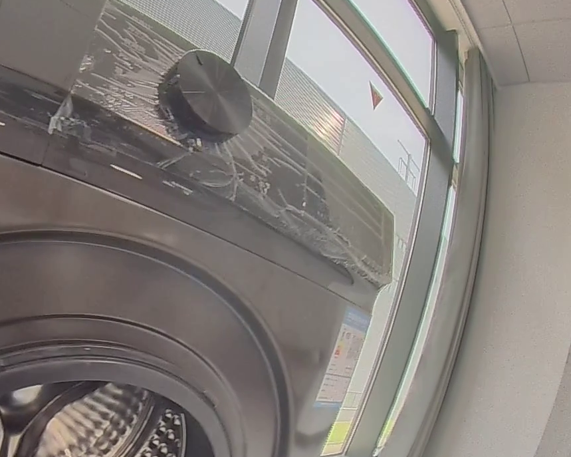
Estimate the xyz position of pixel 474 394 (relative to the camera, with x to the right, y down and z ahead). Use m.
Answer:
(1.246, 0.930, 1.992)

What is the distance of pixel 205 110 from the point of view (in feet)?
0.68

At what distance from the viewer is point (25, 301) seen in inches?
5.78

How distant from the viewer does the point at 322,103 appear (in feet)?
4.78

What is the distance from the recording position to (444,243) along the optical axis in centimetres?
227.6

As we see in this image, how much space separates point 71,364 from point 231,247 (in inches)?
5.27

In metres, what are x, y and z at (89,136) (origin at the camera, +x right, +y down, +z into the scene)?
(-0.099, -0.054, 0.166)

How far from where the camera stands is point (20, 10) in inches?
5.45

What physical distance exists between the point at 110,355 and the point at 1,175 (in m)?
0.12

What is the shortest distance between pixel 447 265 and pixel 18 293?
236.7 cm

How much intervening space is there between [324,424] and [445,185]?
2269 millimetres

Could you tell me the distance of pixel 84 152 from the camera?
0.17 m

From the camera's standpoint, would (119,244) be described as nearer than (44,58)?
No

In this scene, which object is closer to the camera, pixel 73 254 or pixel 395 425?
pixel 73 254

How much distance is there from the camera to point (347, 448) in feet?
6.01

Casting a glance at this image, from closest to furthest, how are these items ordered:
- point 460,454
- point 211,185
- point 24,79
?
point 24,79, point 211,185, point 460,454

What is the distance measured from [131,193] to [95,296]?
6.5 cm

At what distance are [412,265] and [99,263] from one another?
211.0 cm

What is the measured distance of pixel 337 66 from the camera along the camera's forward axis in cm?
155.4

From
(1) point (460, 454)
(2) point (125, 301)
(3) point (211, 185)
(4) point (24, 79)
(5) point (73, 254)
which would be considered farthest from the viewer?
(1) point (460, 454)

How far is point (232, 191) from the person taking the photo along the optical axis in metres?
0.24

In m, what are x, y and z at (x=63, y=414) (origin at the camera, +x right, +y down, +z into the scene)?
(-0.320, 0.272, 0.388)

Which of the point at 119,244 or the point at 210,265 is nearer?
the point at 119,244
